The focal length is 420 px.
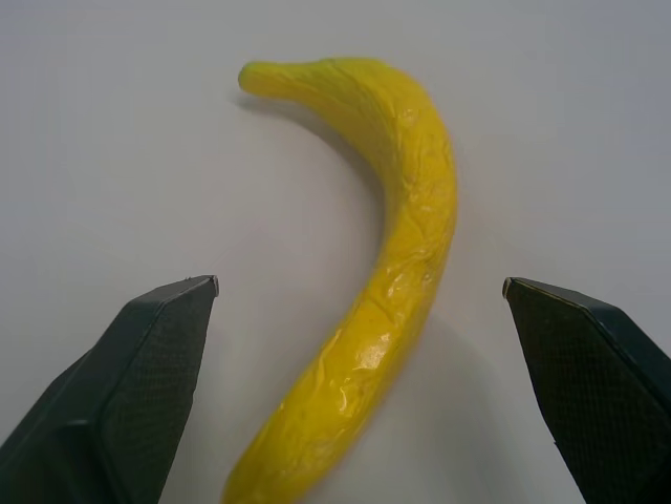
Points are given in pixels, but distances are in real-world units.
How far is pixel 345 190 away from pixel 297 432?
0.09m

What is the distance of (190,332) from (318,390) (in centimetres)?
3.0

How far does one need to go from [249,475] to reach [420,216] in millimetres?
72

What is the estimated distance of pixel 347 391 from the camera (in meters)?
0.09

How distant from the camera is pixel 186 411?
0.261 ft

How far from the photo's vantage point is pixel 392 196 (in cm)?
11.7

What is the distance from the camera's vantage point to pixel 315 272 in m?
0.14

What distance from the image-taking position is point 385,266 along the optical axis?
0.10 metres

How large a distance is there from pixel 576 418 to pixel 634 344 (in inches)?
0.68

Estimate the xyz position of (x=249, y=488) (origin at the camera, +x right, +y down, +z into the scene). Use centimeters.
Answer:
(-1.7, 4.8, 8.4)

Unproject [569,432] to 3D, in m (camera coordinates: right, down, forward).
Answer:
(0.043, 0.032, 0.073)

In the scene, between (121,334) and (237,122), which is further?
(237,122)

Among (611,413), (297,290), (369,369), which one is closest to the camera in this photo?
(611,413)

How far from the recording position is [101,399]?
5.5cm

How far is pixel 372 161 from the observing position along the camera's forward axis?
0.13m

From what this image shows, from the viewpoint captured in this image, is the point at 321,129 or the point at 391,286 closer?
the point at 391,286

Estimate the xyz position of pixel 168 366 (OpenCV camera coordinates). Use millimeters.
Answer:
(-28, 20, 72)

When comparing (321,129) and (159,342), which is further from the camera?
(321,129)

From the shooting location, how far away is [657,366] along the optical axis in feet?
0.20

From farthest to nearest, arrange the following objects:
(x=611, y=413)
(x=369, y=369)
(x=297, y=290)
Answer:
(x=297, y=290) > (x=369, y=369) > (x=611, y=413)

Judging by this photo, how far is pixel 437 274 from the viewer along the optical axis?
107 millimetres

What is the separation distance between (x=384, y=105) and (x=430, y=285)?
0.180ft

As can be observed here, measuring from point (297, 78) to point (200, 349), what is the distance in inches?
3.90
